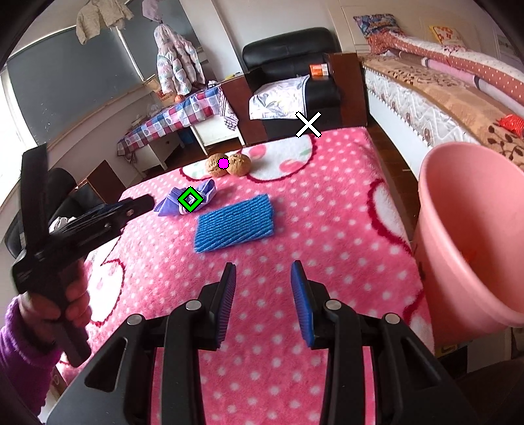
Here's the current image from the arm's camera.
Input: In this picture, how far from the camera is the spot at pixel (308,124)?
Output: I'd estimate 125.8 centimetres.
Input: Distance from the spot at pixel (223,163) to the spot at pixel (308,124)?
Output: Close to 117.4 centimetres.
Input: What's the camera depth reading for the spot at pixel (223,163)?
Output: It's 29.1 centimetres away.
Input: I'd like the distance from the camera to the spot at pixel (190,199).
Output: I'd estimate 25.9 centimetres.
